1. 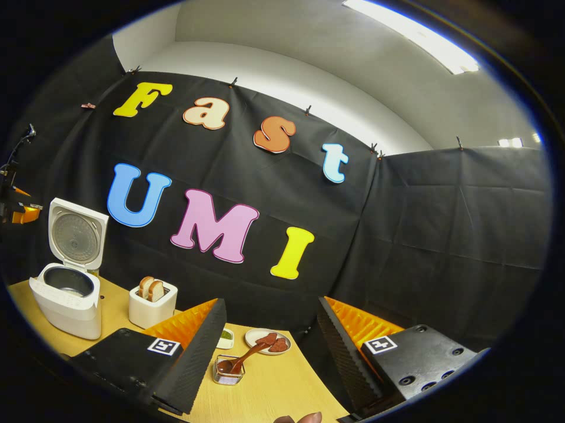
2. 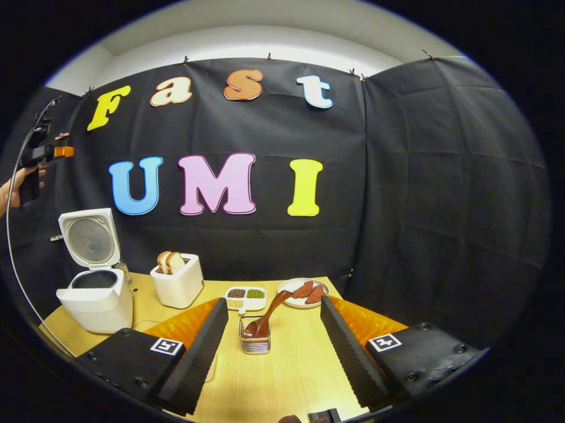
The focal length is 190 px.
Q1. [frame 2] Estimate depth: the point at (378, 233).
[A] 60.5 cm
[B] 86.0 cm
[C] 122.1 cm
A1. B

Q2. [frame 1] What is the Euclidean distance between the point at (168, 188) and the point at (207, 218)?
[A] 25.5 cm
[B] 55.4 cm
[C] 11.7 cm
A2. A

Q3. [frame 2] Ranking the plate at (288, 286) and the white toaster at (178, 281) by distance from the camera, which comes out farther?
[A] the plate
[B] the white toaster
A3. A

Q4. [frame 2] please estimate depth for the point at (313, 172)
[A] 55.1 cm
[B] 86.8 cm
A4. B

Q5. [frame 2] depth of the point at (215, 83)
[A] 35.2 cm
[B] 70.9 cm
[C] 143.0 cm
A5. B

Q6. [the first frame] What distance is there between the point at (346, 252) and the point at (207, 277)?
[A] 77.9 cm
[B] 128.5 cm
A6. A

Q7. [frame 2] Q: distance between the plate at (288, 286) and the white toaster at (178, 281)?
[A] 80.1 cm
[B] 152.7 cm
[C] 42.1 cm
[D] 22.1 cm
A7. C

